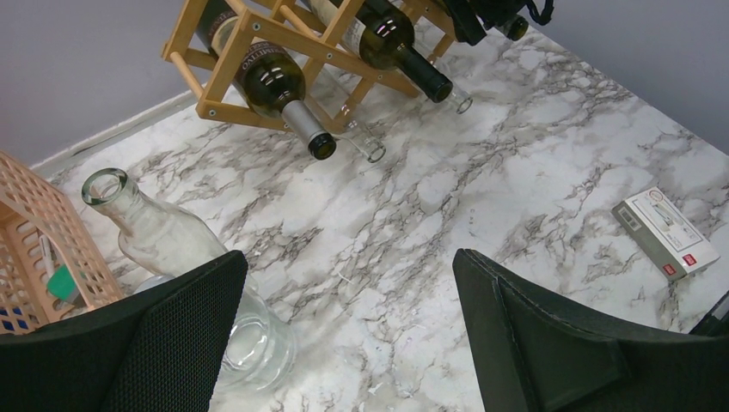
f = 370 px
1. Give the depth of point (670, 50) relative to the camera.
Roughly 57.7 centimetres.
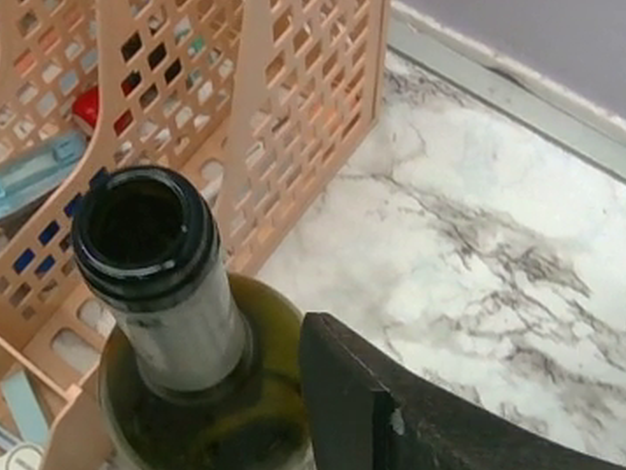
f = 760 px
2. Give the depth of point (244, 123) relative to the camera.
Roughly 33.4 centimetres.
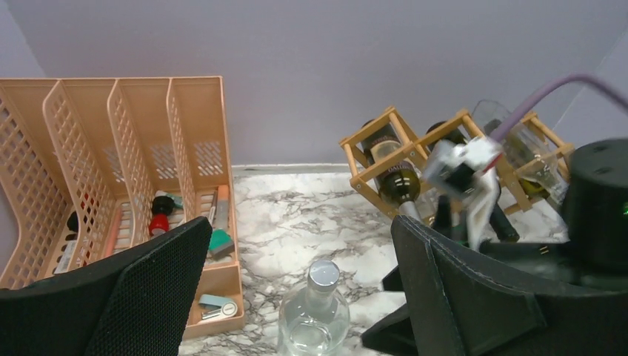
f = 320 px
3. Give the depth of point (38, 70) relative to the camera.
Roughly 56.9 centimetres.
